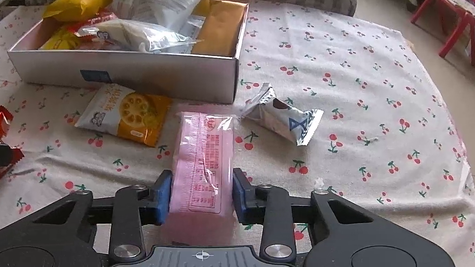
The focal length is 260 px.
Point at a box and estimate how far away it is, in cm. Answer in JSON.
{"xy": [133, 75], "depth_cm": 20.9}
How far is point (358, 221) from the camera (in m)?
0.07
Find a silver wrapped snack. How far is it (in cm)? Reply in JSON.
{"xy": [282, 117], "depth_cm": 18.1}
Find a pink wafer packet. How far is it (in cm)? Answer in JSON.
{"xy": [204, 148], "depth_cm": 13.4}
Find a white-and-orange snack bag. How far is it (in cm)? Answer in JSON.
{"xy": [126, 113], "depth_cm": 19.5}
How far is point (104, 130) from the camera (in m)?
0.19
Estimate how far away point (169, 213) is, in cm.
11.2
